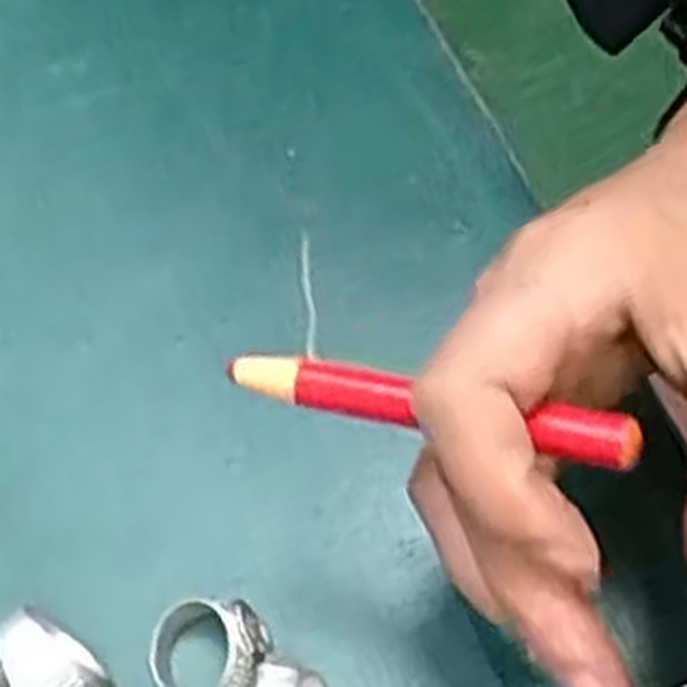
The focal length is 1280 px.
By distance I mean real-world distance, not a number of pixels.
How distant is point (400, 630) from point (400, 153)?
13.1cm

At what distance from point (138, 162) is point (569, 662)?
19.6 centimetres

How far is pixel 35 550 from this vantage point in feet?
0.978

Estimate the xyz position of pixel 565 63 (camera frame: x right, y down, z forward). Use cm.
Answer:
(20.5, -25.7, 119.2)

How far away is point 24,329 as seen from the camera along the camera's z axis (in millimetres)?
328

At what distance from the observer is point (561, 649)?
208 mm

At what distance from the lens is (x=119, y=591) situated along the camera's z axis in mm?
292

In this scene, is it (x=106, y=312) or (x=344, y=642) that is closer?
(x=344, y=642)

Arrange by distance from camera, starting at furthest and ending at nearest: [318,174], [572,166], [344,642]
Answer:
[572,166] > [318,174] > [344,642]

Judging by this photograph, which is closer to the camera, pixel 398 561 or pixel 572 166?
pixel 398 561

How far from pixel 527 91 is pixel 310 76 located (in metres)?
0.866

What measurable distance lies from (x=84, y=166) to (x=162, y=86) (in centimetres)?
3.3

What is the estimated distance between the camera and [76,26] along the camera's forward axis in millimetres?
370

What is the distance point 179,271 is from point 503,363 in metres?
0.147

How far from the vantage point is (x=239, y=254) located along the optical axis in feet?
1.098

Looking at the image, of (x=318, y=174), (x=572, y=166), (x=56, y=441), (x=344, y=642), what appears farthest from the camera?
(x=572, y=166)

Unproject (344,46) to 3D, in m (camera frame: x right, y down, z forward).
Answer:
(0.000, -0.083, 0.365)

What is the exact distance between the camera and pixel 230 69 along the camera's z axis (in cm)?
36.2

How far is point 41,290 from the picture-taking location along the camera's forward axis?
0.332 m

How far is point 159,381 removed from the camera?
0.320 m

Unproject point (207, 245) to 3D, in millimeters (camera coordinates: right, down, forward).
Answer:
(-35, -25, 337)

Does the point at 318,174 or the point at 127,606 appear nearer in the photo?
the point at 127,606

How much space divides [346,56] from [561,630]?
7.95 inches
